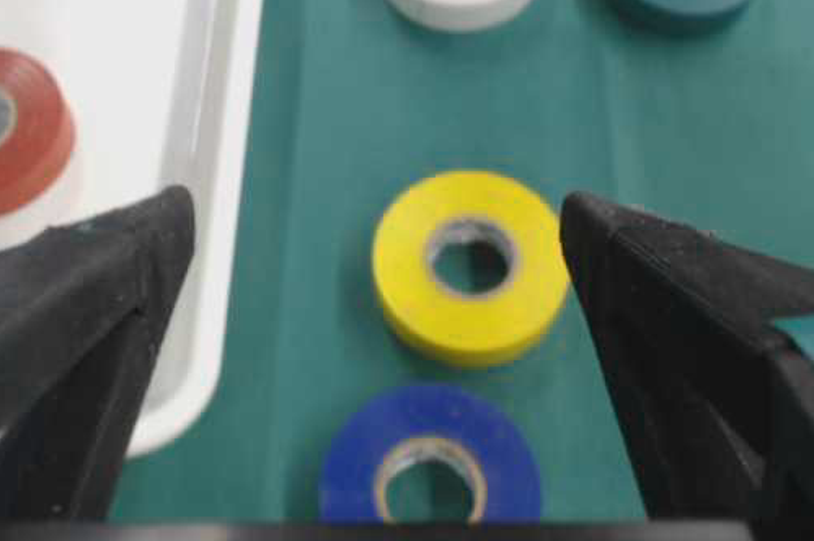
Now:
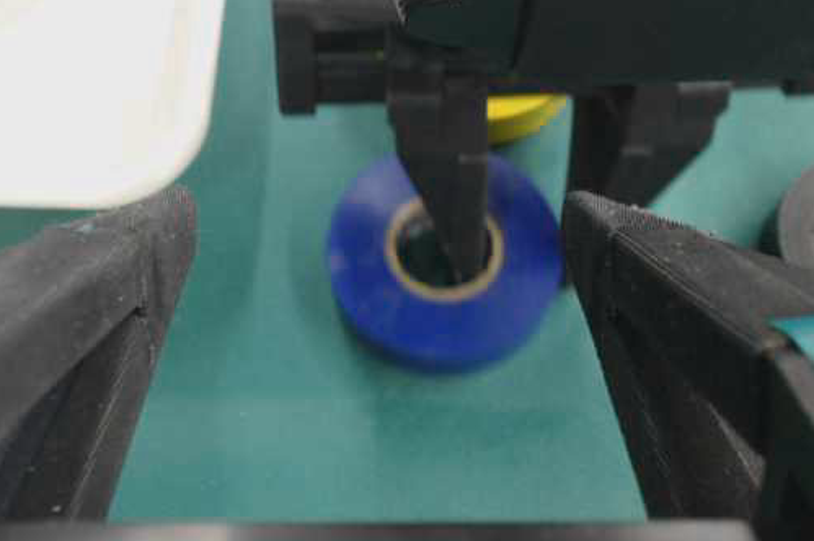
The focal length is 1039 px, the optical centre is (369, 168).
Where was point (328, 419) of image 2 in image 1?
out of view
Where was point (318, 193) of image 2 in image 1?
[325, 416]
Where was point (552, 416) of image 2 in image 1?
out of view
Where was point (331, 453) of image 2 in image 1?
out of view
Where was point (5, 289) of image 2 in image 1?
on the gripper
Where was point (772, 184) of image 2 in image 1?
hidden
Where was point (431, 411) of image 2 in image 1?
out of view
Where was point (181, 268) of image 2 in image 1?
on the gripper
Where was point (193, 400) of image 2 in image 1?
out of view
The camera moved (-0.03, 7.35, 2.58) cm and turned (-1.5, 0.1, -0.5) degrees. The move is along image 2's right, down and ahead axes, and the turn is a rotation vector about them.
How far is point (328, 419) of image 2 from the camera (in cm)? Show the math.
In image 1: out of view, so can't triangulate
Estimated depth ~ 32.5 cm
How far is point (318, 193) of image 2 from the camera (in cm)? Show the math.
In image 1: (325, 416)
Lens distortion: small
Corrected for the turn = (325, 416) rotated by (1.5, -0.1, 0.5) degrees = (321, 387)
Parallax in y = 387 - 193 = 194 px
Pixels from centre = 387 - 168 = 219 px
Depth = (focal length * move down - pixels from centre * move ahead) / parallax = (1039 * 7.35 - 219 * 2.58) / 194 = (7636.65 - 565.02) / 194 = 7071.63 / 194 = 36.5 cm
